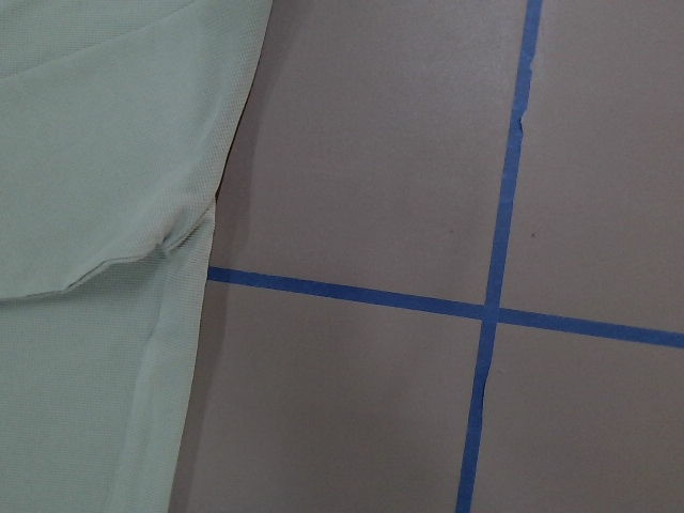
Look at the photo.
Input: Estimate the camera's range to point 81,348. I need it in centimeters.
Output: Roughly 34.8cm.
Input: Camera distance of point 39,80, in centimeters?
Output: Roughly 36.0cm.
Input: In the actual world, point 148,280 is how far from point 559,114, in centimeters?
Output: Roughly 30.7cm.
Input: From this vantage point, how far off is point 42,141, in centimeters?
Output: Roughly 35.8cm.
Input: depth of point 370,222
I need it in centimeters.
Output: Roughly 34.4cm.
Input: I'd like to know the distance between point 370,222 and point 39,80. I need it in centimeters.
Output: Roughly 26.4cm.
